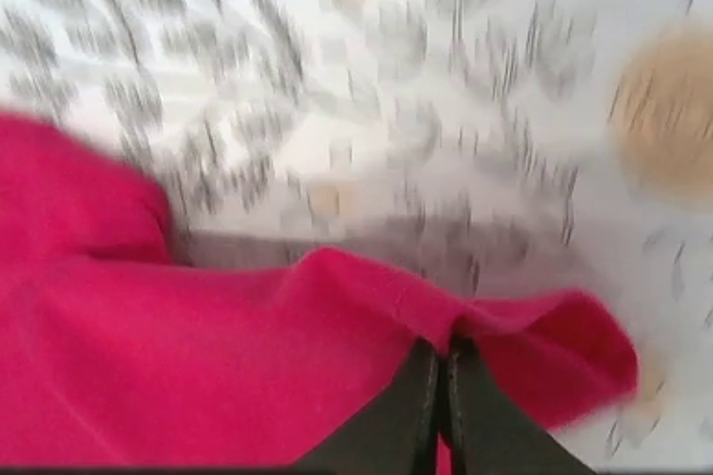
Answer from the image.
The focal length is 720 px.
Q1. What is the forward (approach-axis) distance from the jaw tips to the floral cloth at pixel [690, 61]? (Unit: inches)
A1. 2.1 in.

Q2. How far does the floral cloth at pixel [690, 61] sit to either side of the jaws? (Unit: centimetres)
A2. 5.4 cm right.

